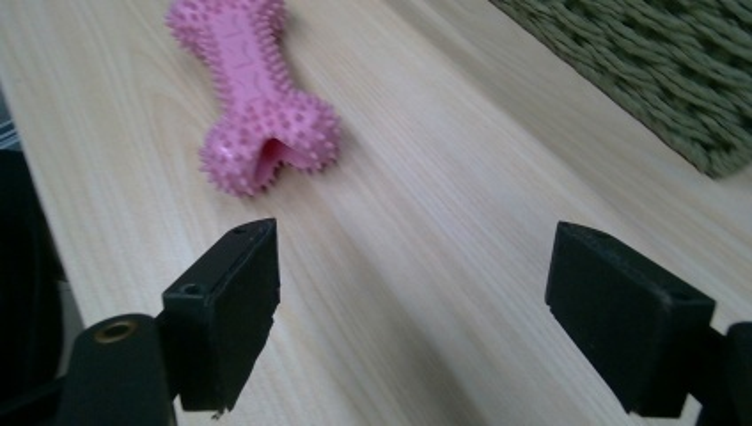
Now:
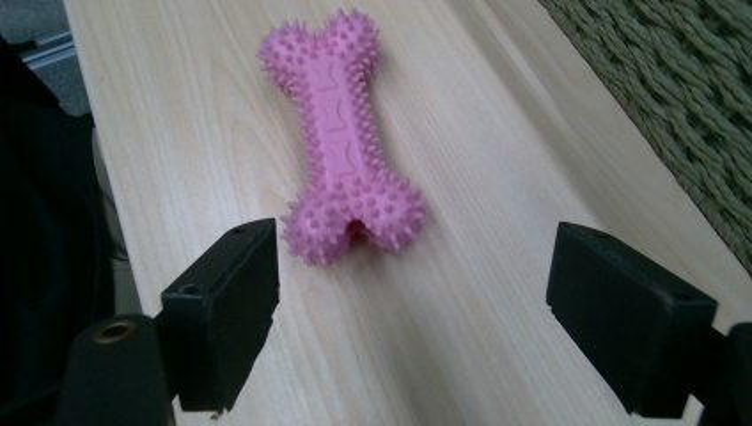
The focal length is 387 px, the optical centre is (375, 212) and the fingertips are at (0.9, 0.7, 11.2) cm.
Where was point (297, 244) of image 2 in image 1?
[213, 168]
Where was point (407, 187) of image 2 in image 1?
[315, 100]
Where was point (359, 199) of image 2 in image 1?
[269, 117]
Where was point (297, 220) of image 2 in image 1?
[211, 145]
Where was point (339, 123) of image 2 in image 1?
[246, 59]
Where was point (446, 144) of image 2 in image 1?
[359, 78]
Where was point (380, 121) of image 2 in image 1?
[294, 69]
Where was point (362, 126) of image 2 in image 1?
[269, 60]
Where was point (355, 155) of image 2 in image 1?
[263, 82]
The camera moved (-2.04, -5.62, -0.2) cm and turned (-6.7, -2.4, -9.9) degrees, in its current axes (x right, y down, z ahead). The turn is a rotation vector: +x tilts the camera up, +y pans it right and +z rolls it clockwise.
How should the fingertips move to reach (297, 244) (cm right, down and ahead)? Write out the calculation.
Same point in image 1: (213, 168)
Lens distortion: small
With the camera's turn undone = (213, 168) rotated by (6.7, 2.4, 9.9) degrees = (242, 96)
Shift in y = 96 - 244 = -148 px
Pixels from centre = 96 - 212 = -116 px
Depth = (focal length × move down - pixels from centre × move ahead) / shift = (387 × (-5.62) - (-116) × (-0.2)) / (-148) = (-2174.94 - 23.2) / (-148) = -2198.14 / (-148) = 14.9 cm
Right of the camera = (x - centre x) × depth / focal length = (297 - 375) × 14.9 / 387 = -3.0 cm
Down from the camera = (y - centre y) × depth / focal length = (244 - 212) × 14.9 / 387 = 1.2 cm
From the fingertips = (right, down, depth) - fingertips = (-3.0, 1.2, 14.9) - (0.9, 0.7, 11.2) = (-3.9, 0.5, 3.7) cm
Between the fingers? no
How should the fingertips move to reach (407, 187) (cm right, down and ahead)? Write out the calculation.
Same point in image 1: (315, 100)
Lens distortion: small
With the camera's turn undone = (315, 100) rotated by (6.7, 2.4, 9.9) degrees = (354, 42)
Shift in y = 42 - 187 = -145 px
Pixels from centre = 42 - 212 = -170 px
Depth = (focal length × move down - pixels from centre × move ahead) / shift = (387 × (-5.62) - (-170) × (-0.2)) / (-145) = (-2174.94 - 34) / (-145) = -2208.94 / (-145) = 15.2 cm
Right of the camera = (x - centre x) × depth / focal length = (407 - 375) × 15.2 / 387 = 1.3 cm
Down from the camera = (y - centre y) × depth / focal length = (187 - 212) × 15.2 / 387 = -1.0 cm
From the fingertips = (right, down, depth) - fingertips = (1.3, -1.0, 15.2) - (0.9, 0.7, 11.2) = (0.4, -1.7, 4.0) cm
Between the fingers? no
